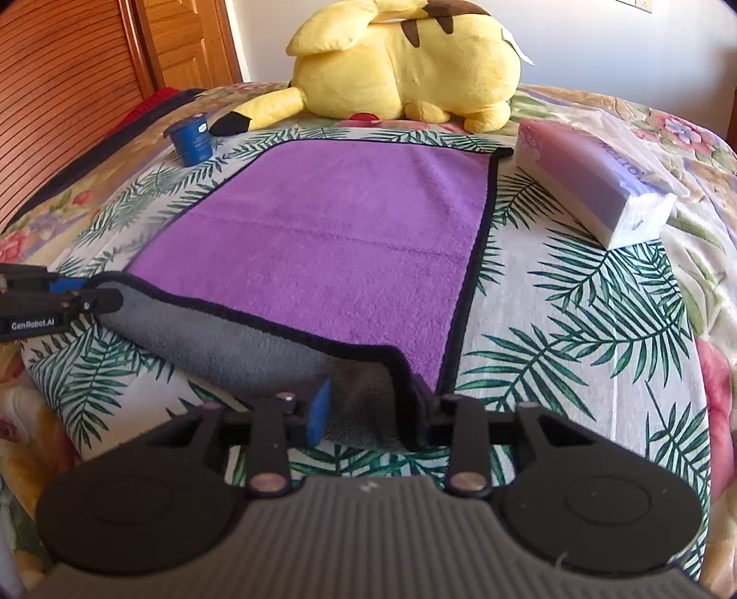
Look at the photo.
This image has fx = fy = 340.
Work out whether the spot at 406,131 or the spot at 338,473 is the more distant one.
spot at 406,131
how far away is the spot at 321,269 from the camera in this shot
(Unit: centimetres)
22.6
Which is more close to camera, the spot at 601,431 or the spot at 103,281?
spot at 601,431
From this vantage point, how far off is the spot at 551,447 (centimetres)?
6.2
